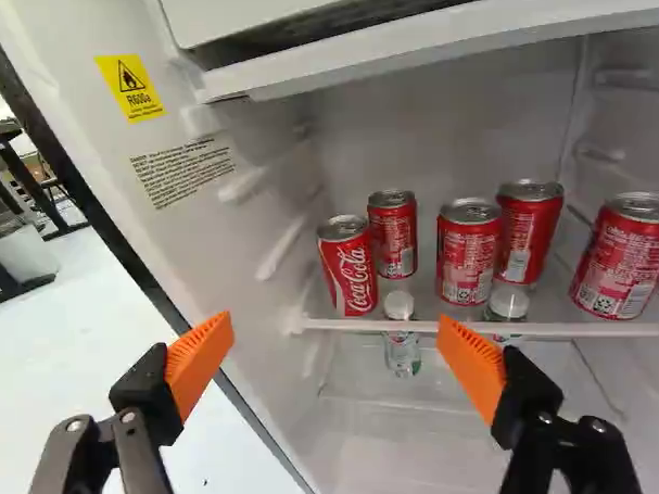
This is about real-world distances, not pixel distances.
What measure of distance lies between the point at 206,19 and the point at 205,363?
7.82 inches

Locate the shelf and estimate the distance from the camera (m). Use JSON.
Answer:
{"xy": [545, 329], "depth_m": 0.231}

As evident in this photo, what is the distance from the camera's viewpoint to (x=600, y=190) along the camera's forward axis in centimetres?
31.9

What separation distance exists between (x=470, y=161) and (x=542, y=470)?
0.423m

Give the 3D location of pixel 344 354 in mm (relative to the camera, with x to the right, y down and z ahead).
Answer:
(28, 192, 448)

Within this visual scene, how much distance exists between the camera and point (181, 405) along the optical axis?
119 mm

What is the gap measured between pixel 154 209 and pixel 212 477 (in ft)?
1.963

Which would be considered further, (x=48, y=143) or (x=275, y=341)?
(x=275, y=341)

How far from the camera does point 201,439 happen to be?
562 millimetres

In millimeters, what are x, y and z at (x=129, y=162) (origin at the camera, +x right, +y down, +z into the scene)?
(-111, -47, 150)

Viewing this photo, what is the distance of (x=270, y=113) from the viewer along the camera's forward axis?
0.299m

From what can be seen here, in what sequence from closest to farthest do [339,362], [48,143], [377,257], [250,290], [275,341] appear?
[48,143] < [250,290] < [275,341] < [377,257] < [339,362]

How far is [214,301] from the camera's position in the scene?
20.2cm

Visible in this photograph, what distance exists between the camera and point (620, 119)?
0.934ft

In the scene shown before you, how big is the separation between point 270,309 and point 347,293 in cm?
8.4

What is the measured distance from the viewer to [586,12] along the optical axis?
12.6cm

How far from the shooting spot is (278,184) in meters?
0.308

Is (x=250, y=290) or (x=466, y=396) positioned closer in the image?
(x=250, y=290)
